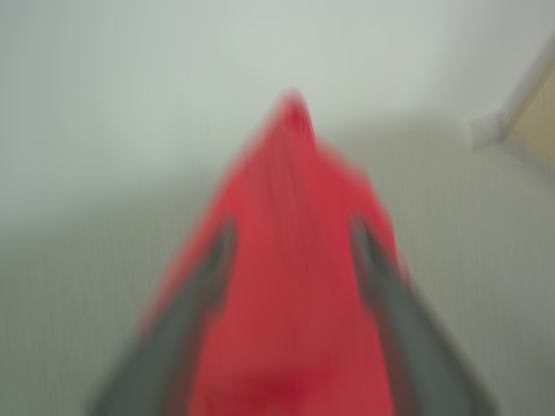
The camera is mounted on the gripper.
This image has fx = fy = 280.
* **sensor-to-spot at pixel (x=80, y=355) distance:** 21.1 centimetres
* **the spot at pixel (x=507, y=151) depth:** 109.9 centimetres
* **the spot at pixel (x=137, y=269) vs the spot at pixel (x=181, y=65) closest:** the spot at pixel (x=137, y=269)
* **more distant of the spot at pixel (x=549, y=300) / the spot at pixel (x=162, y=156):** the spot at pixel (x=162, y=156)
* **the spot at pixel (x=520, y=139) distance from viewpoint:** 110.7 centimetres
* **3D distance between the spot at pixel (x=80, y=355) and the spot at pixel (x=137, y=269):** 7.7 centimetres
